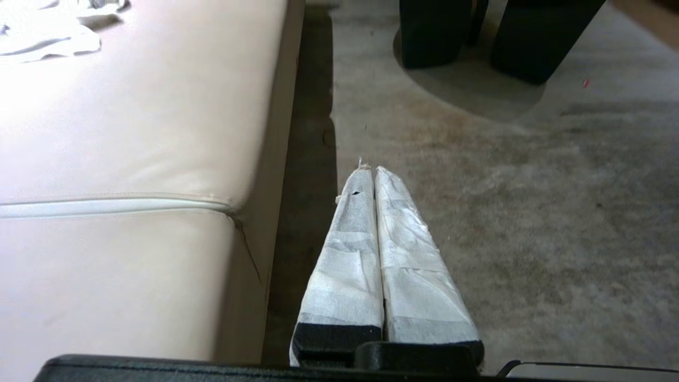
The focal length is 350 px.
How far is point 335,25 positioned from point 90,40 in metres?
1.25

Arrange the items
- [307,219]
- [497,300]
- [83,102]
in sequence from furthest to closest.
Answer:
[307,219] > [497,300] > [83,102]

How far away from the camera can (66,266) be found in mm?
341

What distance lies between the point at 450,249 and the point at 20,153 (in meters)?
0.83

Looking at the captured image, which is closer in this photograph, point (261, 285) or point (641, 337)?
point (261, 285)

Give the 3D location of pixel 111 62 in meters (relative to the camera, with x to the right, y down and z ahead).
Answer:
(-0.402, -0.239, 0.601)

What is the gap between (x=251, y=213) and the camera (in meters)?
0.46

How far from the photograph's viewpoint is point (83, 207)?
0.40 meters

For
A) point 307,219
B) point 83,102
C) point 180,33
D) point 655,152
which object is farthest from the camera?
point 655,152

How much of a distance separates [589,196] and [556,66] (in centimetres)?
55.8

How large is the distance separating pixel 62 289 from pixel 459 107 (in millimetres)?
1211

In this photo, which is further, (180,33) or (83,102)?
(180,33)

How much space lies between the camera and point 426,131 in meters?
1.15

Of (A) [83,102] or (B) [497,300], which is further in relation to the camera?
(B) [497,300]

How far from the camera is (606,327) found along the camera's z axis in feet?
2.38

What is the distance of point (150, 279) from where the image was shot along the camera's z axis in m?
0.33

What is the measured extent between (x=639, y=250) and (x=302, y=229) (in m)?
0.84

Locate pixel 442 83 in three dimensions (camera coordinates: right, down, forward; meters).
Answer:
(0.402, -0.448, 1.336)

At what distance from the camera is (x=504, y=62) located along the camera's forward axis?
4.436 feet

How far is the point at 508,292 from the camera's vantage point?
780 mm

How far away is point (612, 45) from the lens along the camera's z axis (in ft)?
5.05

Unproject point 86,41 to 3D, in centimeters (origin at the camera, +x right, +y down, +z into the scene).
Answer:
(-46.9, -29.1, 63.2)

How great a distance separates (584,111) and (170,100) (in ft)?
4.39
